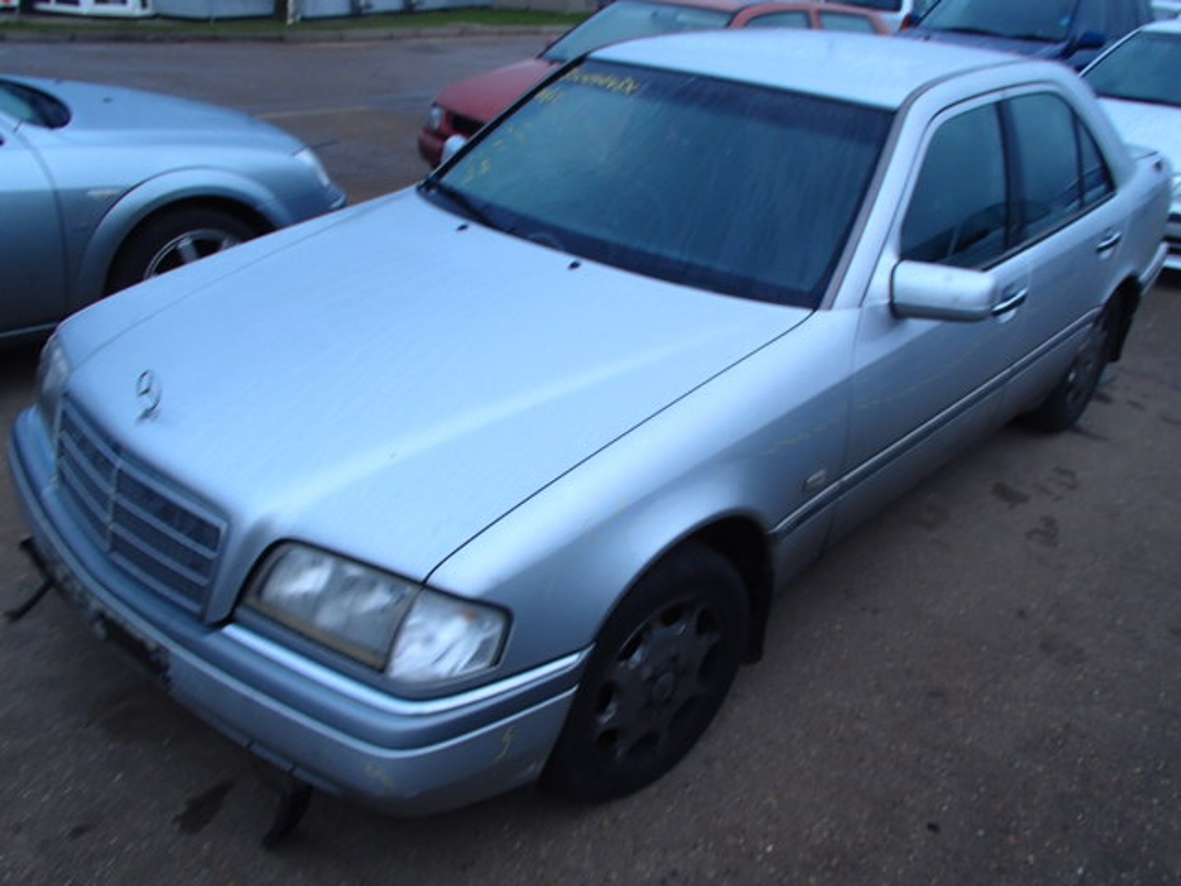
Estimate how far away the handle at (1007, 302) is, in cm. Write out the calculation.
Endpoints: (991, 311), (1027, 296)
True size ~ 11.2 cm
Size in the image = sqrt((1027 - 991)**2 + (311 - 296)**2) = 39 px
Focal length ~ 960 px
Depth = focal length * true size / size in the image = 960 * 11.2 / 39 = 275.7 cm
